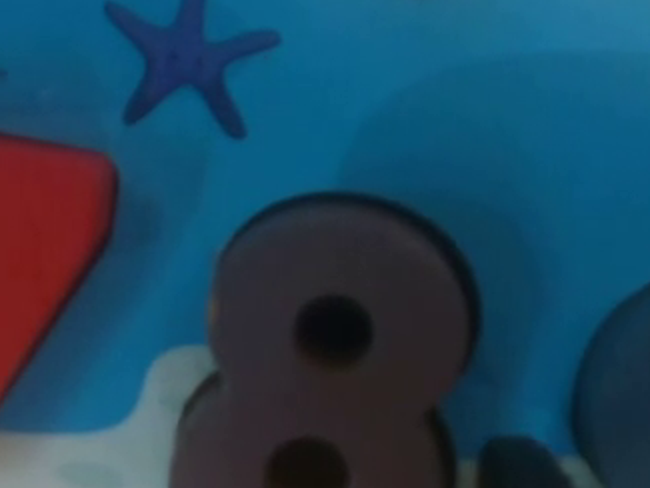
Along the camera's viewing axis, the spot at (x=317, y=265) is 0.117 m out.
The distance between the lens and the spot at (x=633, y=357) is 0.119 m.
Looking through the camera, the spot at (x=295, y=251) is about 0.116 m away.
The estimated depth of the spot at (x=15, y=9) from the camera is 0.120 m.
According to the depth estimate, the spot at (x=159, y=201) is 0.122 m from the camera.
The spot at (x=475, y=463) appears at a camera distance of 0.127 m.
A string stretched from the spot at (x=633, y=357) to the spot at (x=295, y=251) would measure 0.035 m.
